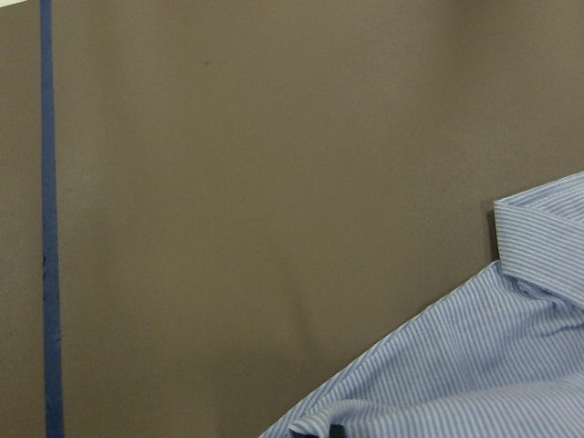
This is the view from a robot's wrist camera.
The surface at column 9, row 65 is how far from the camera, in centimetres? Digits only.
32.5

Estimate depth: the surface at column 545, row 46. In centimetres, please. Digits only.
28.5

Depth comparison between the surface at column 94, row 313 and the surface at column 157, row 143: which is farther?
surface at column 157, row 143

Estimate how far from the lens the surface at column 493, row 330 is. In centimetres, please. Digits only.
22.1

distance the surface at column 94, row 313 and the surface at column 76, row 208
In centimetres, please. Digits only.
7.2

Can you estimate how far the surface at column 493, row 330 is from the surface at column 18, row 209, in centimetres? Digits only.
29.7

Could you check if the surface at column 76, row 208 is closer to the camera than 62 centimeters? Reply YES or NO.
YES

